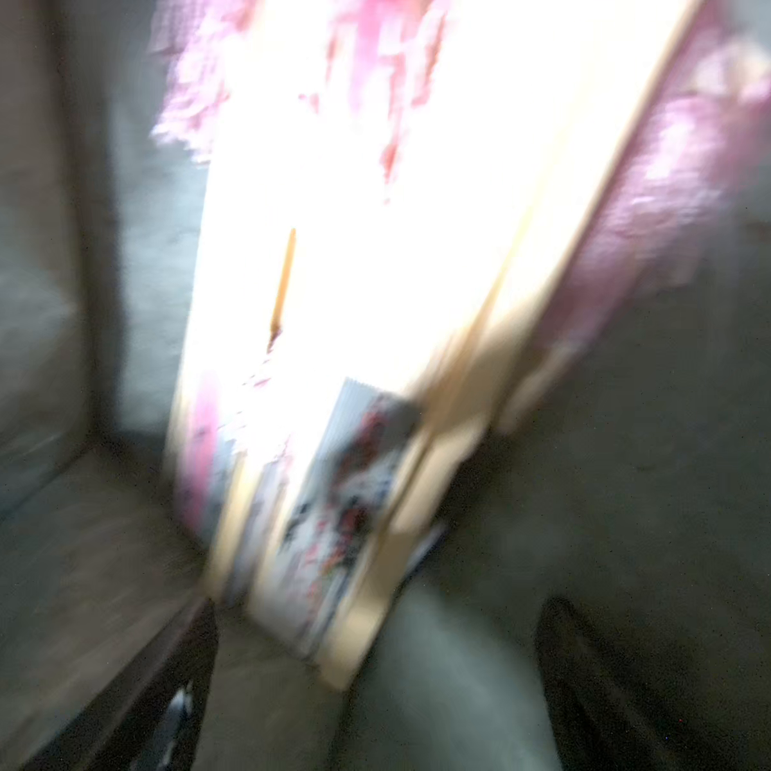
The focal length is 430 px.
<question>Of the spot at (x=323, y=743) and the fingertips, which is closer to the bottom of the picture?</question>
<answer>The spot at (x=323, y=743).</answer>
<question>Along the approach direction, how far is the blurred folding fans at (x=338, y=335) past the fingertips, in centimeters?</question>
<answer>About 3.2 centimeters.</answer>
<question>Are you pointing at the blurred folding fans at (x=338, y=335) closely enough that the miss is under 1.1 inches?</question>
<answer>No.</answer>
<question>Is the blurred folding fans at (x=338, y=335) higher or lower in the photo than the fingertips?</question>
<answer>Higher.</answer>
